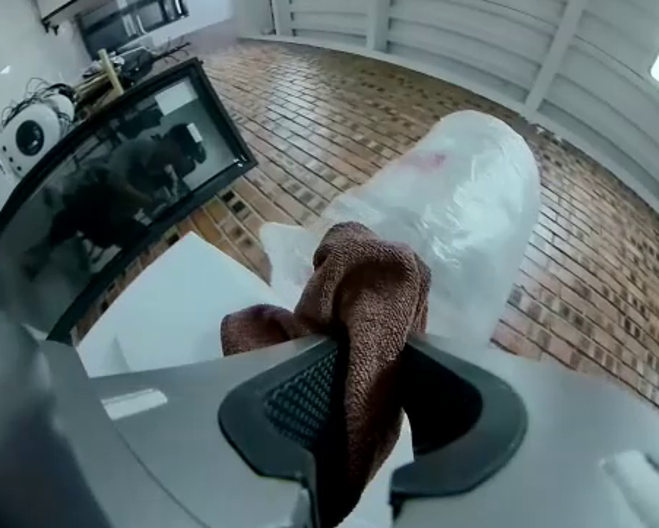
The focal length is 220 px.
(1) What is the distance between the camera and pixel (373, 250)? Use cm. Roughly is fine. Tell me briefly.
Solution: Pixel (373, 250) sits 10 centimetres from the camera.
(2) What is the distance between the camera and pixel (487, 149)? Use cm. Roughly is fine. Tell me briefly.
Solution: Pixel (487, 149) sits 22 centimetres from the camera.
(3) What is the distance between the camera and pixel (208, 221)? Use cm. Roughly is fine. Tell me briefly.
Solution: Pixel (208, 221) sits 72 centimetres from the camera.
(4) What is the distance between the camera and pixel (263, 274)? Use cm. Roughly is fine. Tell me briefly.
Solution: Pixel (263, 274) sits 62 centimetres from the camera.
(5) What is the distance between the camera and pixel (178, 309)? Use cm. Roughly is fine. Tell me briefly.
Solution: Pixel (178, 309) sits 14 centimetres from the camera.
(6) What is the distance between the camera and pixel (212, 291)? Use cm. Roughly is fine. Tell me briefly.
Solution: Pixel (212, 291) sits 14 centimetres from the camera.
